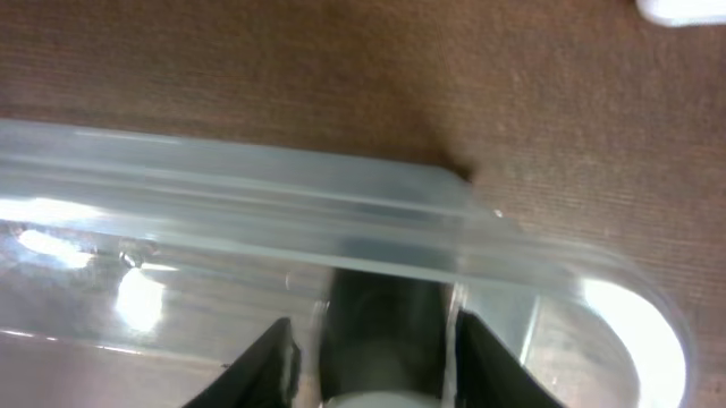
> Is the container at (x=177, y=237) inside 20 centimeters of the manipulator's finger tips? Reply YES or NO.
YES
